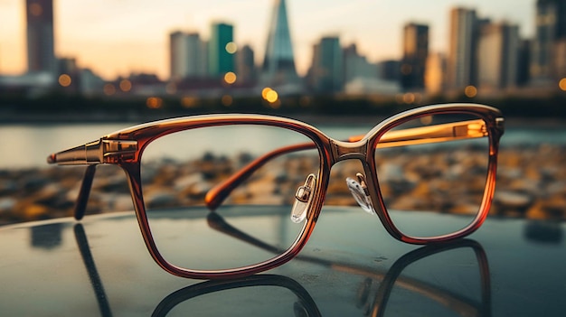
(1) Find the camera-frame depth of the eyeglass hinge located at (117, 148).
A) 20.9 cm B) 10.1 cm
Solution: A
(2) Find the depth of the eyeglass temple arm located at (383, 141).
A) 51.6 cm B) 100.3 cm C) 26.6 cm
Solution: C
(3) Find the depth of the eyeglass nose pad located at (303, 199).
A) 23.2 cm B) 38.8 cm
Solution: A
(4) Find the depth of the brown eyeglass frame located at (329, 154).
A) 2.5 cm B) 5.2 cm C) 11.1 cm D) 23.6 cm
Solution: D
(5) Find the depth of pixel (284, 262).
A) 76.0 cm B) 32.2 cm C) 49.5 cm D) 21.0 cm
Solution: D
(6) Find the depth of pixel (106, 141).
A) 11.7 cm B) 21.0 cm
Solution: B
